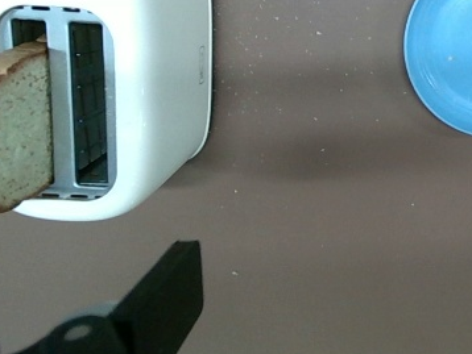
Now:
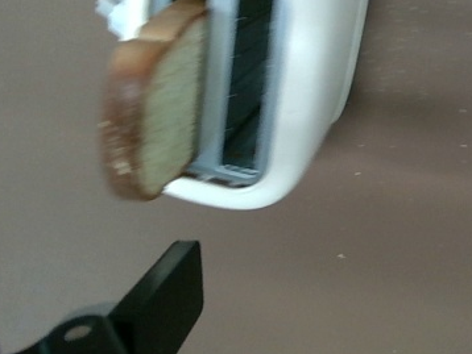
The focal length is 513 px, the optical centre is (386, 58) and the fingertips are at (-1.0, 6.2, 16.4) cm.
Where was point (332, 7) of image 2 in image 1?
[152, 35]
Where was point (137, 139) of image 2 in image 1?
out of view
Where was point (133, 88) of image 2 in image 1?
out of view
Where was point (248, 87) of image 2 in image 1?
[100, 114]
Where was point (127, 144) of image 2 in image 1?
out of view
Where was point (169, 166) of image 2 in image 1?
[21, 183]
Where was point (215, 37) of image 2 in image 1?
[56, 72]
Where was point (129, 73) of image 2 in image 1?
out of view
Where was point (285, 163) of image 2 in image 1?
[130, 170]
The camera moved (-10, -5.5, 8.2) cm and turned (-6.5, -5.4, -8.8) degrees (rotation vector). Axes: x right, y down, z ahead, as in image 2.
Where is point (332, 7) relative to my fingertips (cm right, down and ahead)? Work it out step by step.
In image 1: (152, 35)
Lens distortion: small
Without the rotation = (152, 35) rotated by (6.5, 5.4, 8.8) degrees = (215, -53)
Parallax in x = 215 - 332 = -117 px
Pixels from centre = 215 - 386 = -171 px
Depth = (focal length * move right - pixels from centre * move ahead) / parallax = (513 * (-10) - (-171) * 8.2) / (-117) = (-5130 - (-1402.2)) / (-117) = -3727.8 / (-117) = 31.9 cm
Right of the camera = (x - centre x) * depth / focal length = (332 - 386) * 31.9 / 513 = -3.4 cm
Down from the camera = (y - centre y) * depth / focal length = (7 - 58) * 31.9 / 513 = -3.2 cm
From the fingertips = (right, down, depth) - fingertips = (-3.4, -3.2, 31.9) - (-1.0, 6.2, 16.4) = (-2.4, -9.4, 15.5) cm
Is that point where the fingertips would close? no
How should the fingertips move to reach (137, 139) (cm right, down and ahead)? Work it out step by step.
In image 1: out of view, so can't triangulate
Depth by eye ~ 25.6 cm
Right of the camera ~ -12.6 cm
Down from the camera ~ 4.1 cm
From the fingertips = (right, down, depth) - fingertips = (-12.6, 4.1, 25.6) - (-1.0, 6.2, 16.4) = (-11.6, -2.1, 9.2) cm
Is that point where the fingertips would close? no
